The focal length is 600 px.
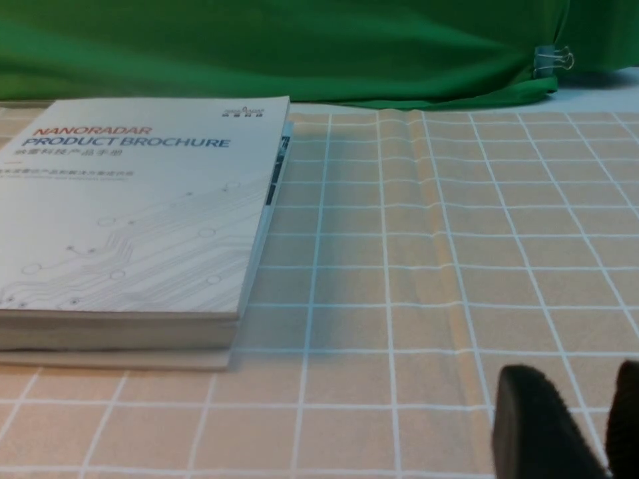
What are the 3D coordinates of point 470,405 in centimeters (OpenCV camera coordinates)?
(7.0, 7.7, 27.5)

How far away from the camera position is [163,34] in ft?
1.951

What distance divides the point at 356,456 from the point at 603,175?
1.029ft

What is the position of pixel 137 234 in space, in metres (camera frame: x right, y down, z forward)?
(-0.100, -0.003, 0.342)

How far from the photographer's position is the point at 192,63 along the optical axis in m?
0.606

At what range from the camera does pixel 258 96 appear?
60.4 centimetres

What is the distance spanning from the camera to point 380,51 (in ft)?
1.916

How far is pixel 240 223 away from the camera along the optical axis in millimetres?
346

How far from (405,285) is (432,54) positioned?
0.312 metres

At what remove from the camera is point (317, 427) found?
10.67 inches

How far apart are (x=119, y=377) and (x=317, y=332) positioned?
101mm

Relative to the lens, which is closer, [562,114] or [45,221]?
[45,221]

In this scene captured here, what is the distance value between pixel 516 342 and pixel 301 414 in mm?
118

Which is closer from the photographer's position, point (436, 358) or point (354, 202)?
point (436, 358)

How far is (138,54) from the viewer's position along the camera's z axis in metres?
0.605

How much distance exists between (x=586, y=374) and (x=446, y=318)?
0.076 meters

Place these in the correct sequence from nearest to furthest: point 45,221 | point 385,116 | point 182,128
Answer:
point 45,221
point 182,128
point 385,116

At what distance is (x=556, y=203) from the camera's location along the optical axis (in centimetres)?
42.1

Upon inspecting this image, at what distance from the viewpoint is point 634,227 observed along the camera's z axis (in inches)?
15.40

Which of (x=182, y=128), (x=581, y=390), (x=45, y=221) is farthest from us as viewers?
(x=182, y=128)

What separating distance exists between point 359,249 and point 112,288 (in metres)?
0.154

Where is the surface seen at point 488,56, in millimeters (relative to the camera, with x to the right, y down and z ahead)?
(164, -179, 583)

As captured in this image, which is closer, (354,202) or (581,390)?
(581,390)
